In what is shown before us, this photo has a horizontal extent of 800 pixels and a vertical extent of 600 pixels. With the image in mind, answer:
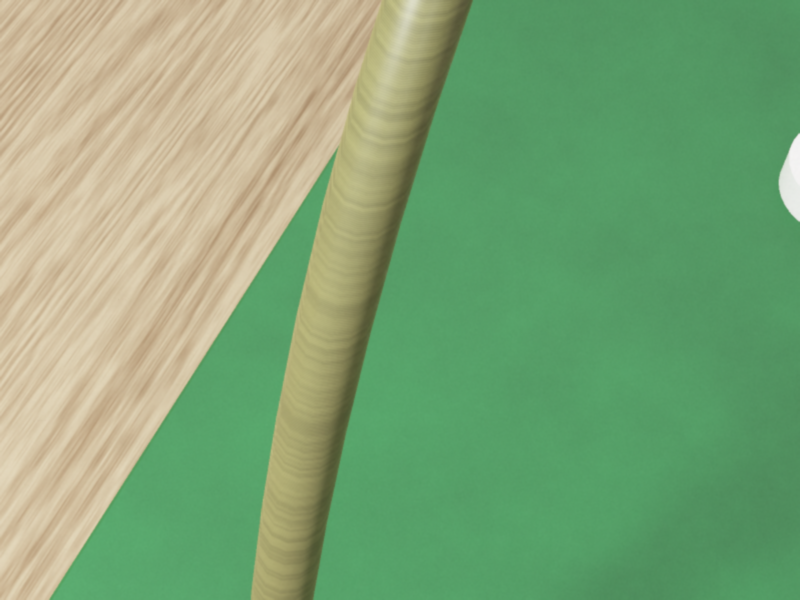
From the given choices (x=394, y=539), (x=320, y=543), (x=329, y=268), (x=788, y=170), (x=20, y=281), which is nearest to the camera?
(x=329, y=268)

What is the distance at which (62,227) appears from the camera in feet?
4.91

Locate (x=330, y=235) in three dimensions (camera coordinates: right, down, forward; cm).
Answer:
(-1.2, -1.1, 25.2)

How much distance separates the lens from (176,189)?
5.012 feet

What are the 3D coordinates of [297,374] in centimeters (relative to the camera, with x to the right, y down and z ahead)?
(-1.9, 1.4, 27.2)

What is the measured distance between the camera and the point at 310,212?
68.0 centimetres

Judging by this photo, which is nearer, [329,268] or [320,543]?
[329,268]

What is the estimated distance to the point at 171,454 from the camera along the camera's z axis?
609mm

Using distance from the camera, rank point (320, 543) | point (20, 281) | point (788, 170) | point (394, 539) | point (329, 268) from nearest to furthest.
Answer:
1. point (329, 268)
2. point (320, 543)
3. point (394, 539)
4. point (788, 170)
5. point (20, 281)

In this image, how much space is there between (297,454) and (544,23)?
510 millimetres

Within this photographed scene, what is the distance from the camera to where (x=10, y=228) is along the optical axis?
4.897ft

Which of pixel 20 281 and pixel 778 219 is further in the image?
pixel 20 281

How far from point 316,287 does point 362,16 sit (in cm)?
145.2

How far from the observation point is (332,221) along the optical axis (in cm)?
25.1

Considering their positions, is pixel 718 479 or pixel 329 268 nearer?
pixel 329 268

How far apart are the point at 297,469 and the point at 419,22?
98 mm

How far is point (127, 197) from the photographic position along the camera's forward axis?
152.0 cm

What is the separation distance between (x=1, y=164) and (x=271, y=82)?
30.8 cm

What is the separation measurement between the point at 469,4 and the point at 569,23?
533 mm

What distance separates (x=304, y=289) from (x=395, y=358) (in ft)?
1.23

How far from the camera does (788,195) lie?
2.255ft

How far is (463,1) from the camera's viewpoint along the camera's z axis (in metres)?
0.23

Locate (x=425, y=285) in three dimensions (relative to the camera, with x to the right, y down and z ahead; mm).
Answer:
(12, -7, 660)
